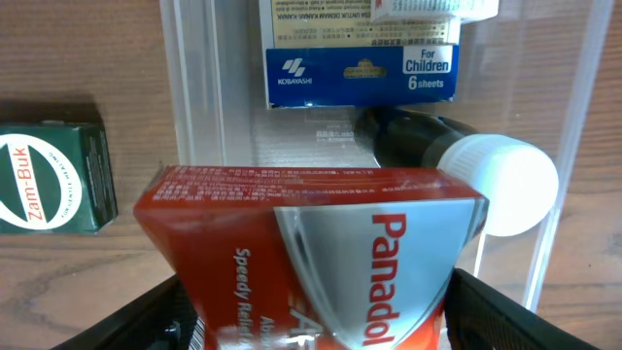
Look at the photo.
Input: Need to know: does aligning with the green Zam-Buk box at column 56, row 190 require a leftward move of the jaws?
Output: yep
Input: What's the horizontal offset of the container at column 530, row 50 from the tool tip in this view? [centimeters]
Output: It's 13.3 cm to the right.
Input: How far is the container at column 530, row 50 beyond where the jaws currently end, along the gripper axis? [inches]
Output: Approximately 5.3 in.
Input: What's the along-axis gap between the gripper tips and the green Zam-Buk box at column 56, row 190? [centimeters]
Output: 8.1 cm from the fingertips.
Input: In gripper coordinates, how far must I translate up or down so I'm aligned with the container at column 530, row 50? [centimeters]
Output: Move 5.7 cm up.
